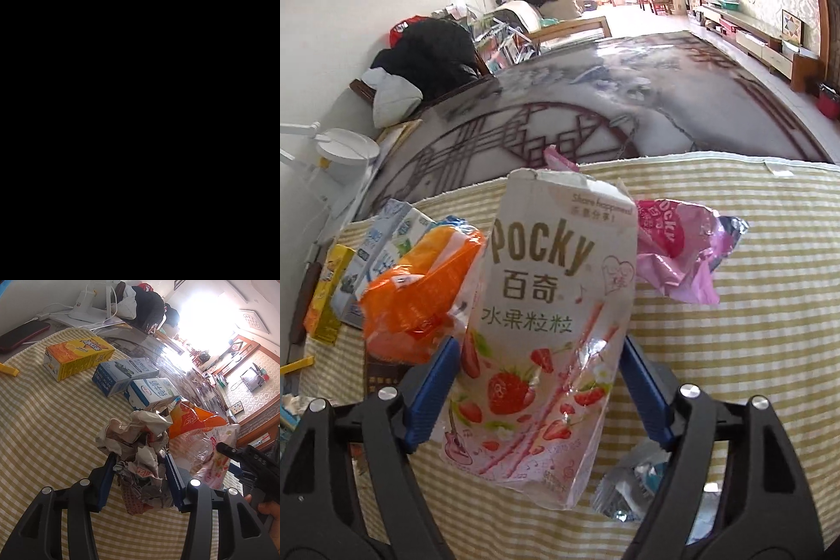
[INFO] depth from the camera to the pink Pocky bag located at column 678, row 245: 13.4 centimetres
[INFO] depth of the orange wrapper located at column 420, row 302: 13.1 centimetres
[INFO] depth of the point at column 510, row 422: 10.0 centimetres
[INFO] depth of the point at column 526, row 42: 117.6 centimetres
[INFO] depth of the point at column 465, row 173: 28.9 centimetres
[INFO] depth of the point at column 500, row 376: 9.8 centimetres
